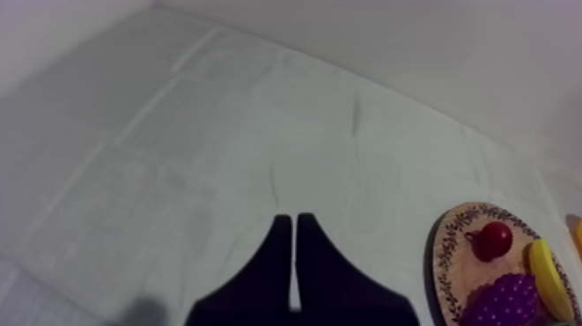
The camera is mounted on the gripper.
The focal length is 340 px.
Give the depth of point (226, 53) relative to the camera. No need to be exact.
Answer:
Around 59cm.
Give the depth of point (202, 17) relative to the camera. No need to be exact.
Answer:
Around 66cm.
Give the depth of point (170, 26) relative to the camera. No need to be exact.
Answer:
Around 61cm.
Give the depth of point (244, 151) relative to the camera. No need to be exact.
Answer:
Around 42cm.
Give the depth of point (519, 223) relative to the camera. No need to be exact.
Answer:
Around 46cm.
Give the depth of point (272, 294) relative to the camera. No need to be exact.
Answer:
Around 7cm.
